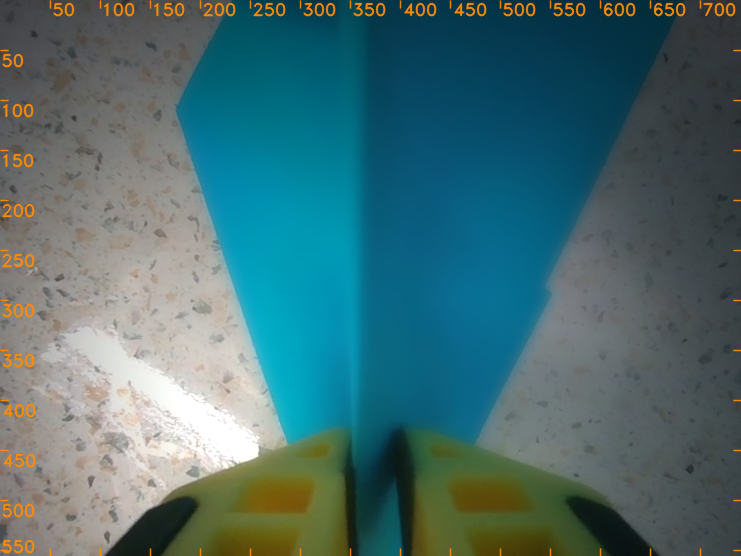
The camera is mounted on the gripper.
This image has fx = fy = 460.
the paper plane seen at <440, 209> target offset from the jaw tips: right: 1.5 cm, up: 4.0 cm, forward: 3.8 cm
